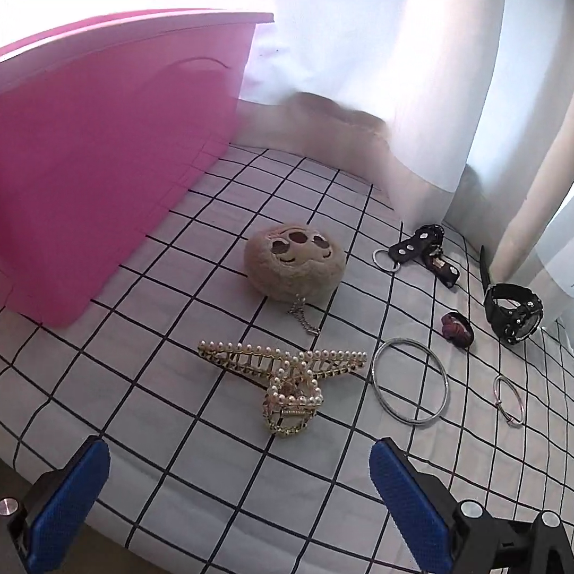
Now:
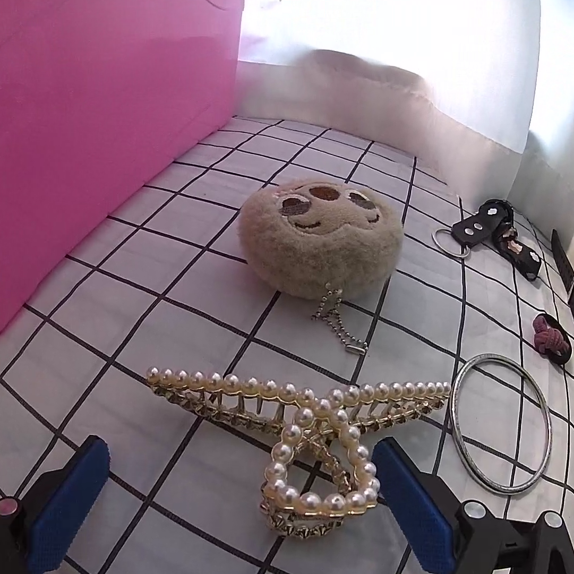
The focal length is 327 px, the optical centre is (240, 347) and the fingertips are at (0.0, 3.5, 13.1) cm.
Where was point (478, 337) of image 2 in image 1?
[396, 327]
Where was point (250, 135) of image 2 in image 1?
[243, 166]
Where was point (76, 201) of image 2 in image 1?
[130, 227]
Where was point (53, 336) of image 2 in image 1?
[120, 322]
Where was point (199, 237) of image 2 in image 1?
[213, 255]
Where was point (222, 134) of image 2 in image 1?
[222, 164]
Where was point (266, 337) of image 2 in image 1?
[259, 324]
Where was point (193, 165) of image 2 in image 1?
[202, 194]
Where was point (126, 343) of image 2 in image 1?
[174, 327]
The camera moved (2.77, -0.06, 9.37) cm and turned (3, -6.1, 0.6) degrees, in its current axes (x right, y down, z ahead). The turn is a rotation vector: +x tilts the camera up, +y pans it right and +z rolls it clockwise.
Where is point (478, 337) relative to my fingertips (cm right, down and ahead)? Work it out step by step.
Same point in image 1: (396, 327)
Lens distortion: too large to triangulate
Depth by eye ≈ 14.0 cm
Right of the camera ≈ 12.7 cm
Down from the camera ≈ -0.5 cm
Offset = (right, down, depth) − fingertips = (12.7, -0.5, 14.0) − (0.0, 3.5, 13.1) = (12.7, -4.0, 0.9) cm
Between the fingers? no
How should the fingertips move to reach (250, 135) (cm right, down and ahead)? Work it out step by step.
Same point in image 1: (243, 166)
Lens distortion: too large to triangulate
Depth by eye ≈ 24.7 cm
Right of the camera ≈ 0.9 cm
Down from the camera ≈ -18.9 cm
Offset = (right, down, depth) − fingertips = (0.9, -18.9, 24.7) − (0.0, 3.5, 13.1) = (0.9, -22.4, 11.6) cm
Between the fingers? no
